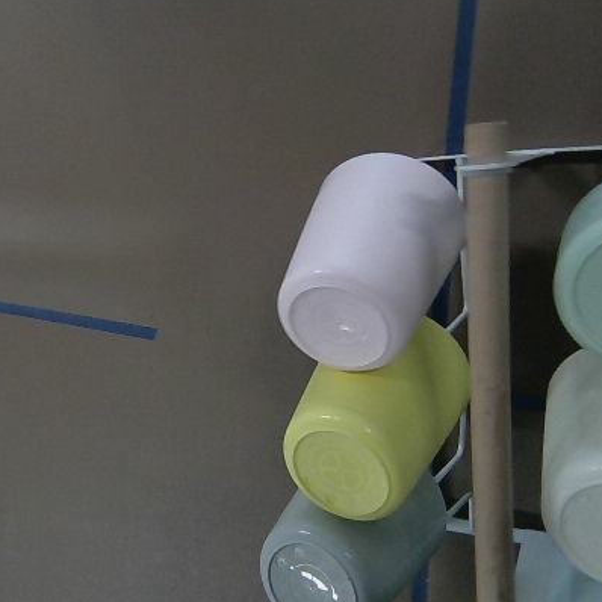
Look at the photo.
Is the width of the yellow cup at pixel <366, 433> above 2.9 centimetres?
Yes.
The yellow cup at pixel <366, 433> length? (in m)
0.097
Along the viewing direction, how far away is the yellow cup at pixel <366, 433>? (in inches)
11.4
